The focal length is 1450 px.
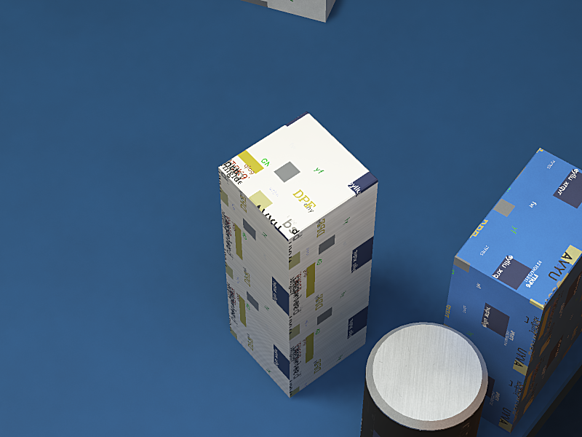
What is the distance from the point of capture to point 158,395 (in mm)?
992

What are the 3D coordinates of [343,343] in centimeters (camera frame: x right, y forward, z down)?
(3.6, 98.8, 8.5)

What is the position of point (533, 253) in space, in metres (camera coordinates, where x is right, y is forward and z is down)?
(0.144, 0.861, 0.020)

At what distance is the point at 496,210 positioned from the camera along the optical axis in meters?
0.879

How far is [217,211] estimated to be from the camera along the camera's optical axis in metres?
1.080

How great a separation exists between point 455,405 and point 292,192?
0.523 feet

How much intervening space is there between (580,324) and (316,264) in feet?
0.726

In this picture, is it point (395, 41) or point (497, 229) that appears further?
point (395, 41)

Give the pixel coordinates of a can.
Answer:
(423, 384)

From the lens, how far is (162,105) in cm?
113.8

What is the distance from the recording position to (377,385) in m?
0.872

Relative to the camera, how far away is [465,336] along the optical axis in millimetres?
895

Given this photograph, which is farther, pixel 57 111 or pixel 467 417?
pixel 57 111

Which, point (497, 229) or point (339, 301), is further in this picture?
point (339, 301)

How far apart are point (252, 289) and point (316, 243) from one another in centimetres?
8.7

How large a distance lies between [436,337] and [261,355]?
0.487 feet

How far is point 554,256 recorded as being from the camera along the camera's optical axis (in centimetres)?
86.0

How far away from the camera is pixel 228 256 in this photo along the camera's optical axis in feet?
3.068
